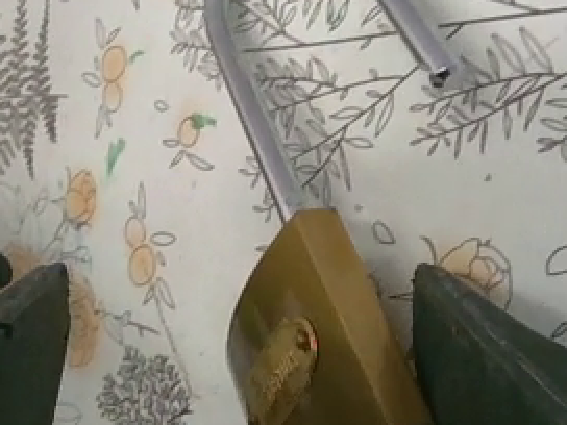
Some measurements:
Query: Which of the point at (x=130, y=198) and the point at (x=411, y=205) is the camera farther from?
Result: As for the point at (x=130, y=198) and the point at (x=411, y=205), the farther away is the point at (x=130, y=198).
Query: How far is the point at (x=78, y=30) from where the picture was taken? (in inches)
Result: From where the picture was taken, the point at (x=78, y=30) is about 10.1 inches away.
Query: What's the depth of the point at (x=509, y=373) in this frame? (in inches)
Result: The point at (x=509, y=373) has a depth from the camera of 3.9 inches.
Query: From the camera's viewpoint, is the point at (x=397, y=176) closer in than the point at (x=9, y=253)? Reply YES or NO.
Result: YES.
